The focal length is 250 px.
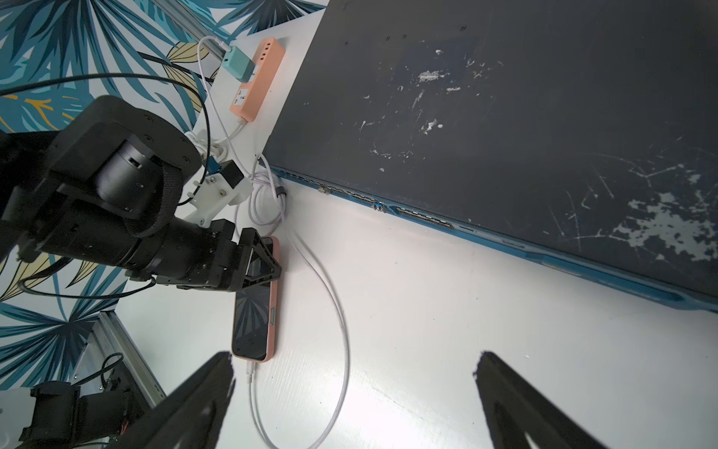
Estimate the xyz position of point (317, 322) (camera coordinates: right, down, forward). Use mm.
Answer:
(-43, 114, 304)

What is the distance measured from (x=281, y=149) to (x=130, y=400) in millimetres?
483

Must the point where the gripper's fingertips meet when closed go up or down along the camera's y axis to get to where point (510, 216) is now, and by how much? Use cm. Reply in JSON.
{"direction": "up", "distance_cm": 5.4}

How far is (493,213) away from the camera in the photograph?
0.651 ft

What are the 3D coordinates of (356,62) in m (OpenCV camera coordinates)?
(0.004, -0.195, 0.332)

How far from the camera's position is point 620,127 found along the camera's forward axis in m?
0.17

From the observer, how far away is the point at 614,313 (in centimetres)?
18.0

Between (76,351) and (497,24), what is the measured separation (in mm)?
1005

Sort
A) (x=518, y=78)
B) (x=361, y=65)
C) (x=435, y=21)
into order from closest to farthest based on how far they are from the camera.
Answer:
(x=518, y=78) → (x=435, y=21) → (x=361, y=65)

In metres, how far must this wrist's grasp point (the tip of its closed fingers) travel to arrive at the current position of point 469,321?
0.17

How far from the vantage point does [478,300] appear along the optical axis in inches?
8.86

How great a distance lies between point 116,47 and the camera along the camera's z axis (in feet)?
1.89

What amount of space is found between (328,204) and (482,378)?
0.908 feet

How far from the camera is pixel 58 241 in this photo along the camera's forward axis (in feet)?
0.60

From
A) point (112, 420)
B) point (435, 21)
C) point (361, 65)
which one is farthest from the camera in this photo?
point (112, 420)

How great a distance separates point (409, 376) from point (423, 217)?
142mm

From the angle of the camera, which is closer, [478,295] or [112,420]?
[478,295]

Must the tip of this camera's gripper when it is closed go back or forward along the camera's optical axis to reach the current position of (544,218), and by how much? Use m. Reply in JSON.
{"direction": "forward", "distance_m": 0.085}

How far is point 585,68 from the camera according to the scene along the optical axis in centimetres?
19.2

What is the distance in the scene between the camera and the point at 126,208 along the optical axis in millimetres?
198

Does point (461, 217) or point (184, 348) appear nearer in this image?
point (461, 217)

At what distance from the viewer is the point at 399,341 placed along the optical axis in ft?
0.82

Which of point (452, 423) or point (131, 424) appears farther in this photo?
point (131, 424)

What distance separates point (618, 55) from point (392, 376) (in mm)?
303

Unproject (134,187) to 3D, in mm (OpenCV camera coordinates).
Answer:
(-170, -24, 196)

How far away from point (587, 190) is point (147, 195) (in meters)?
0.33

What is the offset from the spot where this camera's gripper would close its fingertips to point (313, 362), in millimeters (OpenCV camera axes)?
(-46, 101, 196)
